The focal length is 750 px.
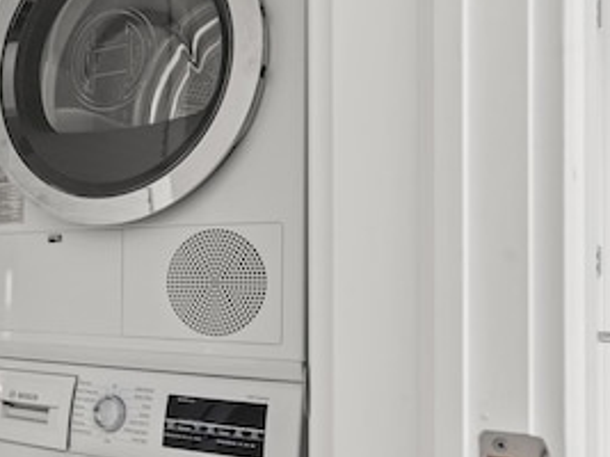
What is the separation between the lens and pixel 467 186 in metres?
0.78

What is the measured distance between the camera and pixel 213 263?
1.18 metres

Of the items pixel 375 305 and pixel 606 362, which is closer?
pixel 375 305

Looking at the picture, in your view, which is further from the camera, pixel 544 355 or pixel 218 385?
pixel 218 385

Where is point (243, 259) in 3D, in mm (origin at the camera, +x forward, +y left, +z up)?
(1156, 97, -48)

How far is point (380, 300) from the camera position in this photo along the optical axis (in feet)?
2.78

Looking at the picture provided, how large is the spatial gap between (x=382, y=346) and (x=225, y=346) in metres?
0.38

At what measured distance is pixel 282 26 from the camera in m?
1.17

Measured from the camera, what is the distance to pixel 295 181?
1.14 metres

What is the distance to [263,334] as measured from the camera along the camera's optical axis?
1.13 metres

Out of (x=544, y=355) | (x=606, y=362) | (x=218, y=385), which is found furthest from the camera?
(x=606, y=362)

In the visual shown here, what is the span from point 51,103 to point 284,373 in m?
0.66

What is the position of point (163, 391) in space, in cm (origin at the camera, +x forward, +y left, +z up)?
(118, 23, -27)

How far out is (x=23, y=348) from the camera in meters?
1.30

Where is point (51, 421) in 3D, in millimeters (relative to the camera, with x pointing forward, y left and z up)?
(1230, 439, -336)

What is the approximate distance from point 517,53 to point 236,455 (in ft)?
2.18

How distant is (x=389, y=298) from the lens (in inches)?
33.2

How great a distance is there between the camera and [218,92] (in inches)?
46.4

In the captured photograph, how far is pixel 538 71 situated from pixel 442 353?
27 cm

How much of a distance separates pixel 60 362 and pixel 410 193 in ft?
2.44

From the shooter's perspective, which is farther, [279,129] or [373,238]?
[279,129]

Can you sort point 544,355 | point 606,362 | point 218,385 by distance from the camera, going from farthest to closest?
point 606,362 → point 218,385 → point 544,355

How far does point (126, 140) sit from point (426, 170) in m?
0.60
